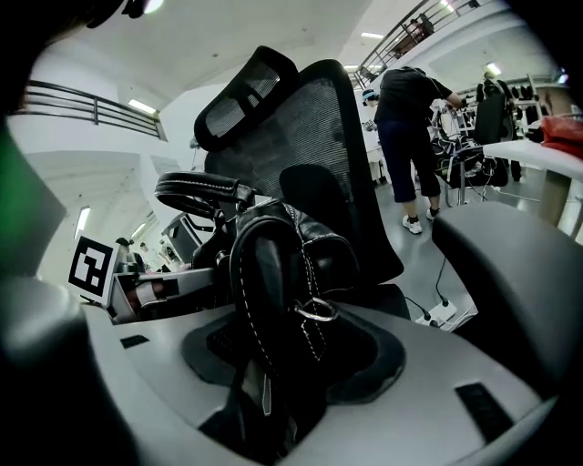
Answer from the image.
### What's the difference between how far the surface at (166, 229) is and how far the surface at (310, 170) is from the camera?
90.6 centimetres farther.

### What's the difference between how far the surface at (279, 182) is and how far the surface at (329, 141) is from the camera?
8.1 centimetres farther.

### What's the difference between how far the surface at (182, 139) is and how far the surface at (237, 146) is from the camera?
149.7 centimetres farther.

### From this vantage point, how far off is the surface at (237, 125)?
That's 33.3 centimetres.

### Give the 3D distance separating the surface at (166, 229) and the surface at (279, 182).
Estimated: 158.6 centimetres.

### Next, the distance between the surface at (329, 141) and the surface at (310, 170).
Somewhere around 7.0 centimetres.

### Measure how far the surface at (237, 125) and the surface at (182, 139) are from each other.
About 279.6 centimetres.

